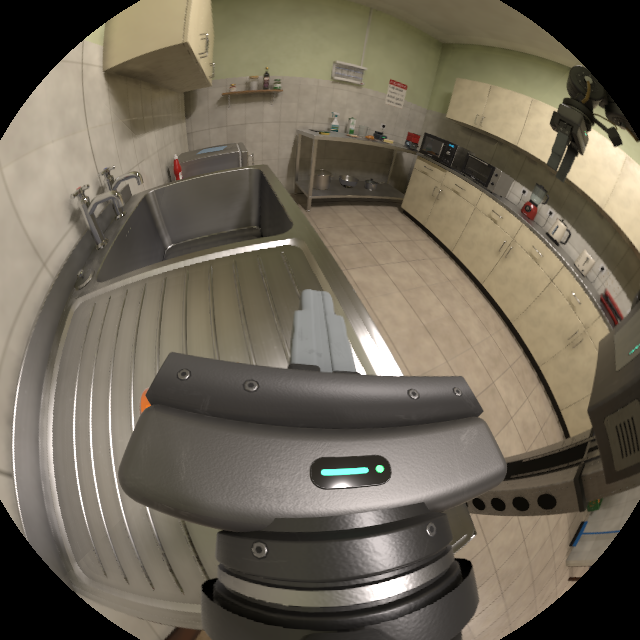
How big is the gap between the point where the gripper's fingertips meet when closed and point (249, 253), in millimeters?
285

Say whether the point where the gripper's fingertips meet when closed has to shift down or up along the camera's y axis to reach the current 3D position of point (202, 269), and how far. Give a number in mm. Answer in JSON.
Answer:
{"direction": "up", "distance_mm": 78}

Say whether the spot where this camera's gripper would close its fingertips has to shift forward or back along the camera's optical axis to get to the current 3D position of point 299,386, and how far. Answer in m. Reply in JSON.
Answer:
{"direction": "back", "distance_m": 0.091}

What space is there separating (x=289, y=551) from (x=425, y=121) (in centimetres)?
392.7

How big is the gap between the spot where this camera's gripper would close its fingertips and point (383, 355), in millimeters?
163

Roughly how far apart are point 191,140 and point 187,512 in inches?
113.23

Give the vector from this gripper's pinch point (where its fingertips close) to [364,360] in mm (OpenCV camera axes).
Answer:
(60, 63, 122)

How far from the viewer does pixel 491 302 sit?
1763mm

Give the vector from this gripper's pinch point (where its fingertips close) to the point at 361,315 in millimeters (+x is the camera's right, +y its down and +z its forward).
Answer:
(63, 5, 160)

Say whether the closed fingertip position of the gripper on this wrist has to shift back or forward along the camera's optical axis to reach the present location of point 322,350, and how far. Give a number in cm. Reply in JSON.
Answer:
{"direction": "back", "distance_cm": 5.6}

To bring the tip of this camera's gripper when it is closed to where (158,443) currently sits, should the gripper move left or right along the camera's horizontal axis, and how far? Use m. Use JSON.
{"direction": "left", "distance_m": 0.033}

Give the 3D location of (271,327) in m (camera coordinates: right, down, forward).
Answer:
(-0.065, 0.010, 0.293)

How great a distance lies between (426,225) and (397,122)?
1.645 meters

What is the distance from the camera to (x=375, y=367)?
267 millimetres

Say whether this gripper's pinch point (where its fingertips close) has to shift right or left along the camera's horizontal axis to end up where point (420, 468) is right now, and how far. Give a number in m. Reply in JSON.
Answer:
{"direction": "right", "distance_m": 0.029}

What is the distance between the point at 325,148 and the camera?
2.228 meters

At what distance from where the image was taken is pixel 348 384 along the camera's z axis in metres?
0.065

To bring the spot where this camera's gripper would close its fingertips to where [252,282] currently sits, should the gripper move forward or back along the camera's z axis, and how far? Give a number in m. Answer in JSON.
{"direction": "forward", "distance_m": 0.187}

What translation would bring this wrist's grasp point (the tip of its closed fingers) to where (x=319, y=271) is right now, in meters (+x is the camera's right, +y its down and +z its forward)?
(0.003, -0.069, 0.210)

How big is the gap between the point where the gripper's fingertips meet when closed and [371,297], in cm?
150.1
